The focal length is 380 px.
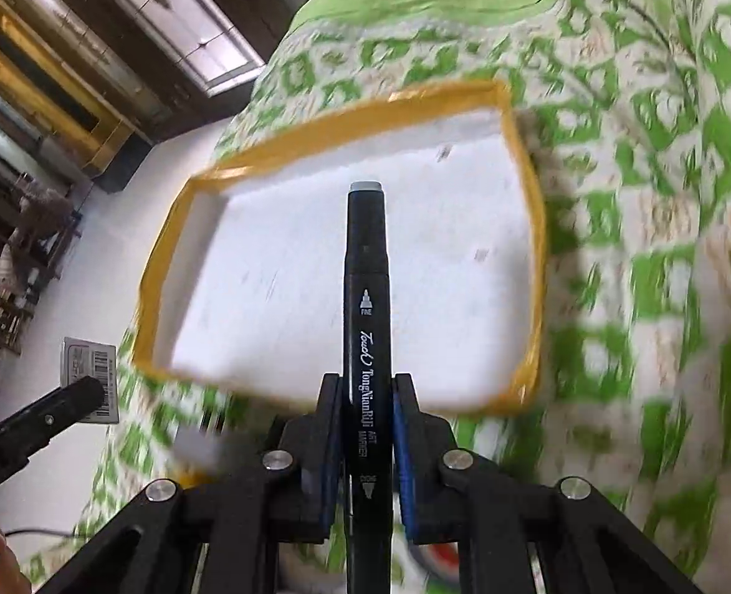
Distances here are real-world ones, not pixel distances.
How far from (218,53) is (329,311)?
5.594 ft

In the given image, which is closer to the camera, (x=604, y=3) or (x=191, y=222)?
(x=604, y=3)

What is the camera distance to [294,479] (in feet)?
0.242

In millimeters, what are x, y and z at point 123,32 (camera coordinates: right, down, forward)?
(-1250, -1342, 1318)

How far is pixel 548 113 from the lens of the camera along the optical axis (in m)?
0.212

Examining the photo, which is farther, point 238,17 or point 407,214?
point 238,17

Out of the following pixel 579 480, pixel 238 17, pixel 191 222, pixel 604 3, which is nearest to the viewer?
pixel 579 480

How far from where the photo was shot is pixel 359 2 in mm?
297

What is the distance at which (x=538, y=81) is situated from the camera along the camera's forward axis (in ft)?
0.722

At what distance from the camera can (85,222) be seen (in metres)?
2.503

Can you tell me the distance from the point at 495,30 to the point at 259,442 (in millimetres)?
385

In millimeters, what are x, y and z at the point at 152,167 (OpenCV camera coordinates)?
(-1371, -824, 2093)

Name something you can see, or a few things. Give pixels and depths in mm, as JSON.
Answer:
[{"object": "black marker", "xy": [367, 364], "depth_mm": 111}]

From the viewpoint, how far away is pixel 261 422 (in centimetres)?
23.8

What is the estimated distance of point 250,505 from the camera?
2.44 inches

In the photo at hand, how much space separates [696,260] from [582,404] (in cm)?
9.3

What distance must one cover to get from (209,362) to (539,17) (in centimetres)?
39.8

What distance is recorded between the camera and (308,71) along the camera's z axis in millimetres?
320
